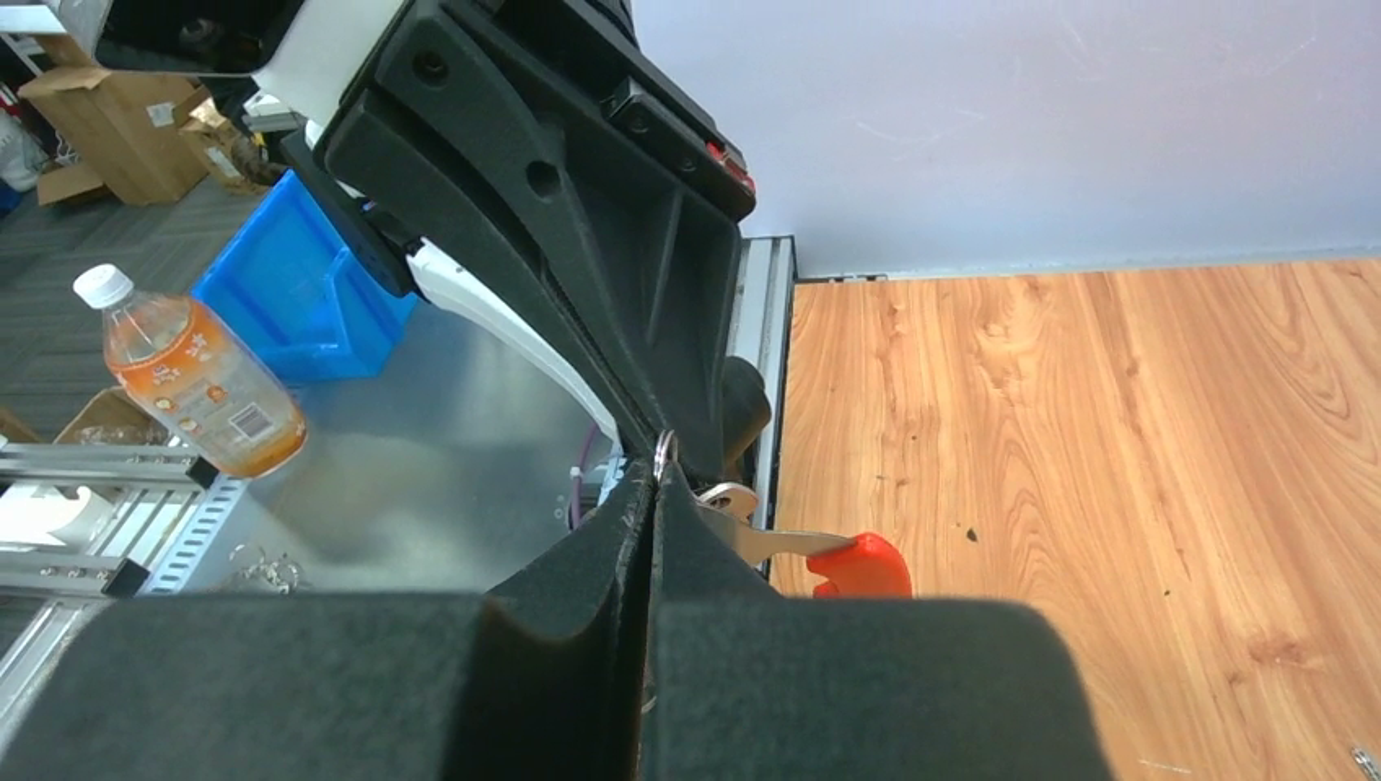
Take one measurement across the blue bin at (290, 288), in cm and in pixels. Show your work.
True size ≈ 19.7 cm
Opposite edges: (239, 231), (381, 367)
Size in the image = √((381 − 239)² + (367 − 231)²) = 197 px
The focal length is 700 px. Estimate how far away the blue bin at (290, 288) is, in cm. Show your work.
Distance from the camera = focal length × true size / size in the image = 700 × 19.7 / 197 = 70.0 cm
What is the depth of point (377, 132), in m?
0.155
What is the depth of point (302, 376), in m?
0.684
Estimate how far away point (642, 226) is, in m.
0.189
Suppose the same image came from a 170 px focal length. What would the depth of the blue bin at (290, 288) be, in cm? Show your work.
Distance from the camera = focal length × true size / size in the image = 170 × 19.7 / 197 = 17.0 cm
